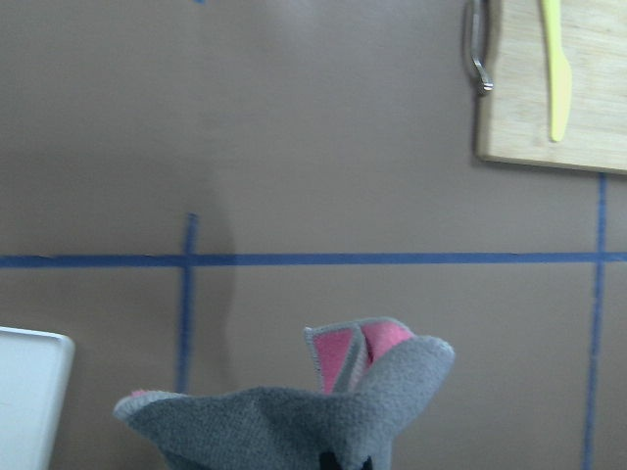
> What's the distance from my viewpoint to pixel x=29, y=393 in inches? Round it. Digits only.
13
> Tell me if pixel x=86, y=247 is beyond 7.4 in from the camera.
Yes.
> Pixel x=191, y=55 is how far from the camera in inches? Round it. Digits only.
14
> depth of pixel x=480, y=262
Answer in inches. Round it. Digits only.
17
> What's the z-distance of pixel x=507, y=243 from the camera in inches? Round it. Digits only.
17
